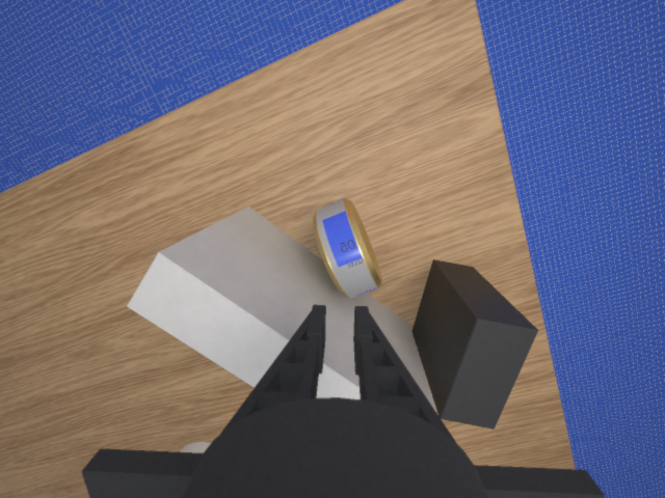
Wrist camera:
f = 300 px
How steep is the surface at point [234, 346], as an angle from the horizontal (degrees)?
0 deg
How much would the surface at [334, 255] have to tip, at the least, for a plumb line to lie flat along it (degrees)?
76 deg
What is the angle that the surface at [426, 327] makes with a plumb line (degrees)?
0 deg
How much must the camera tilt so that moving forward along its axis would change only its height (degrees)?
18 deg
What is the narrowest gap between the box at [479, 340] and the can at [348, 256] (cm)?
5.4 cm
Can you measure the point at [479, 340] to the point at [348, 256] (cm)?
10.7 cm
